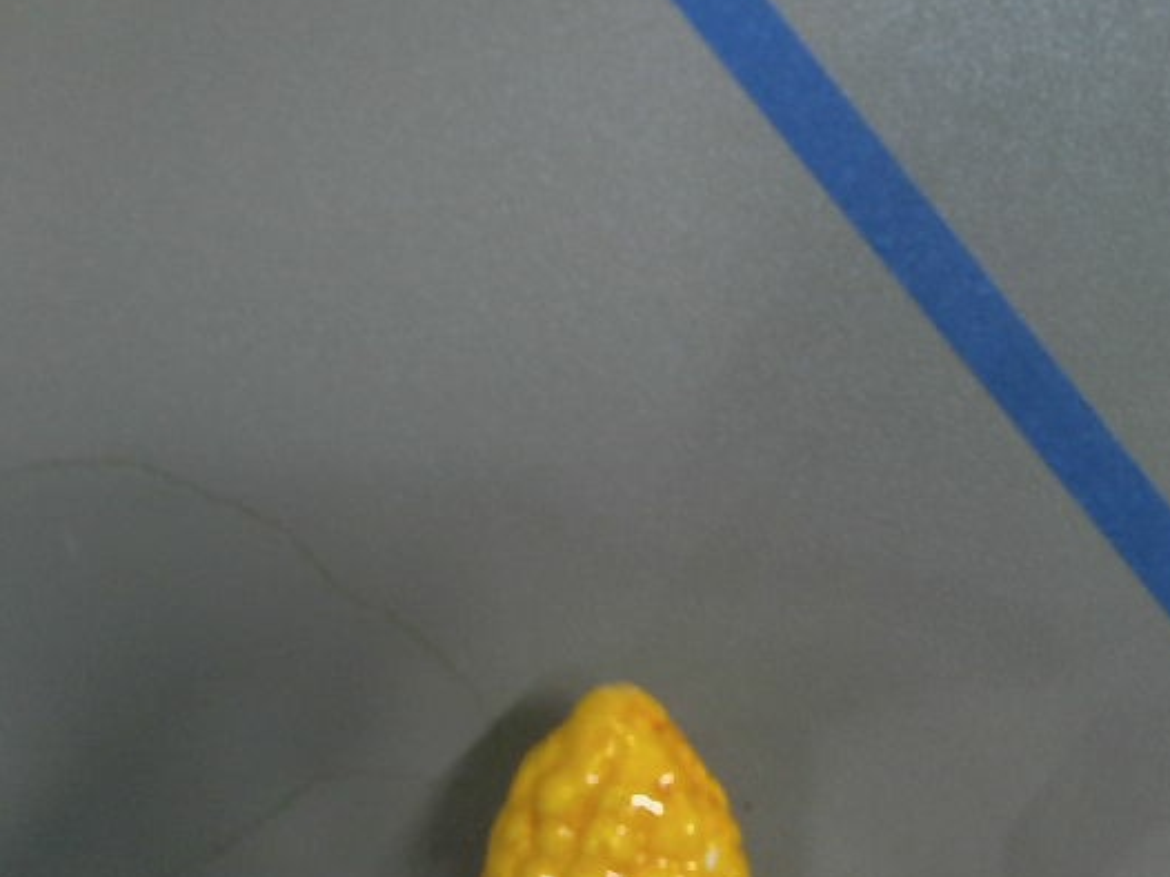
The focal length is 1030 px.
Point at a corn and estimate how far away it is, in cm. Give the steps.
Position in the image: (617, 866)
Opposite edges: (492, 832), (739, 832)
Apparent size = 739 − 492 = 247 px
True size ≈ 3.2 cm
Depth = focal length × true size ÷ apparent size = 1030 × 3.2 ÷ 247 = 13.3 cm
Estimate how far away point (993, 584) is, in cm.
15.1
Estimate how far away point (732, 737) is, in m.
0.15
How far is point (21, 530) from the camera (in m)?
0.14
